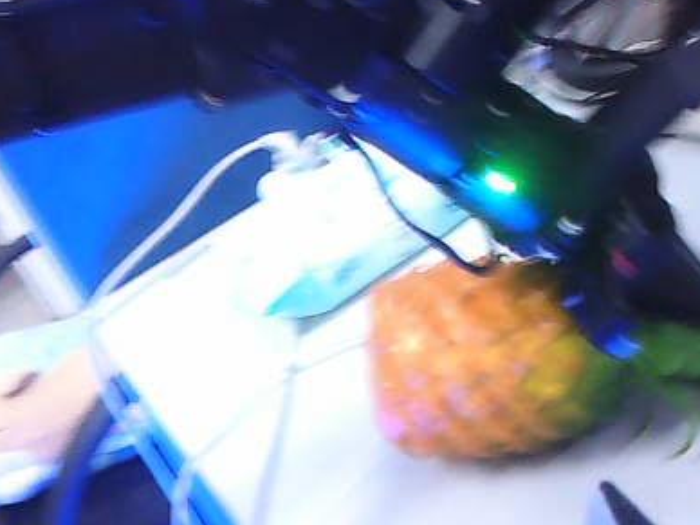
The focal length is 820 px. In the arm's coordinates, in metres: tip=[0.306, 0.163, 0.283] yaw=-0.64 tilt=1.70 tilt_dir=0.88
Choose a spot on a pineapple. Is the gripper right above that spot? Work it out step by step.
Pineapple: pixel (486, 361)
Where the gripper would land: below the picture
Gap right in the picture ≈ 0.013 m
Gap up in the picture ≈ 0.260 m
Picture right, in the arm's axes = (cos(yaw), sin(yaw)) = (cos(-0.64), sin(-0.64)) = (0.802, -0.597)
Picture up, in the arm's axes = (-sin(yaw), cos(yaw)) = (0.597, 0.802)
Move = gap right × picture right + gap up × picture up = 0.013 × (0.802, -0.597) + 0.260 × (0.597, 0.802) = (0.166, 0.201) m
New position = tip + move = (0.306, 0.163) + (0.166, 0.201) = (0.472, 0.364) m
Length of the move = √(0.166² + 0.201²) = 0.261 m
Lined up (within 0.02 m)? 0.261 ≥ 0.02, so no
